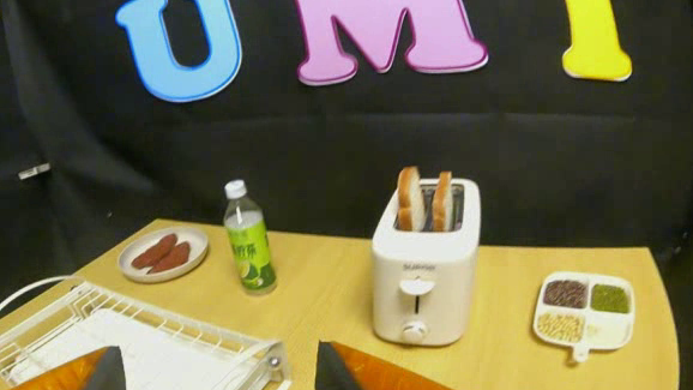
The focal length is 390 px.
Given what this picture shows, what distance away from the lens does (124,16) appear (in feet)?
2.309

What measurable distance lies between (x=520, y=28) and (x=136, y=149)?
2.983 feet

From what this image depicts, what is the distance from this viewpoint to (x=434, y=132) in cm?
70.0

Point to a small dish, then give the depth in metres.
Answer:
(163, 253), 0.709 metres

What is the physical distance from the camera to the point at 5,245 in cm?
78.0

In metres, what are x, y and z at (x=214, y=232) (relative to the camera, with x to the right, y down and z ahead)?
(-0.296, 0.098, 0.848)

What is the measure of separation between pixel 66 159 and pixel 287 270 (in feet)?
2.591

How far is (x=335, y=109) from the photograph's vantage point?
719 millimetres

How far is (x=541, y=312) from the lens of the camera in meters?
0.458

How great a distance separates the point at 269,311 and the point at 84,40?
34.08 inches

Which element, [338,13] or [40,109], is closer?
[338,13]

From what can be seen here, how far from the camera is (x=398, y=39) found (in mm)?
640

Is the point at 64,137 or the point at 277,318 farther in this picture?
the point at 64,137

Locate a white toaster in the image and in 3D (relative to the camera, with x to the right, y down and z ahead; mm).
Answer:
[426, 270], at (88, 89, 404)

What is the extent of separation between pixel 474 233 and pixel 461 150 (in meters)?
0.325

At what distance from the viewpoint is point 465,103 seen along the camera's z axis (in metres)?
0.667

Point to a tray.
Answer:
[584,311]

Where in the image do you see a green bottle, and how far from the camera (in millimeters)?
(251, 238), 545 millimeters

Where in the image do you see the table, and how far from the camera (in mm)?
[511, 372], 391 mm

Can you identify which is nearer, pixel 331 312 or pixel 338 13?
pixel 331 312

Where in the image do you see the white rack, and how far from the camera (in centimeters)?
[151,372], 41.3 centimeters

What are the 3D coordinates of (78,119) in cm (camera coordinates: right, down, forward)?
(-71.8, -24.9, 87.6)

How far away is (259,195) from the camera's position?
0.834m
